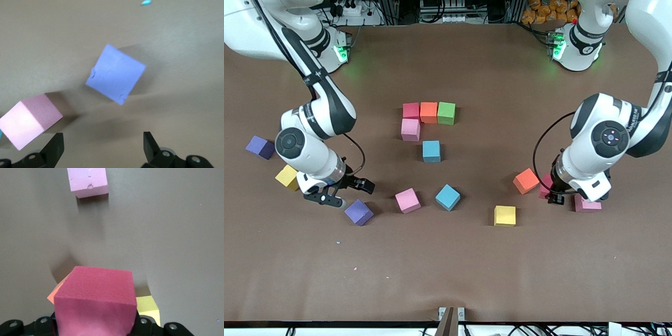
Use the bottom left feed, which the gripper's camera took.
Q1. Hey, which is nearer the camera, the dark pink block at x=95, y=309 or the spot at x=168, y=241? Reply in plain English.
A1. Weighing the dark pink block at x=95, y=309 against the spot at x=168, y=241 for camera distance, the nearer is the dark pink block at x=95, y=309.

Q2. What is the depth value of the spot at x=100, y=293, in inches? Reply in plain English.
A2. The distance from the camera to the spot at x=100, y=293 is 4.6 inches.

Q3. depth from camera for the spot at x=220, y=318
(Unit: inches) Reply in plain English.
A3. Looking through the camera, the spot at x=220, y=318 is about 13.9 inches away.

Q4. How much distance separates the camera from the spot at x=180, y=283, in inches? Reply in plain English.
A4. From the viewpoint of this photo, the spot at x=180, y=283 is 13.3 inches away.

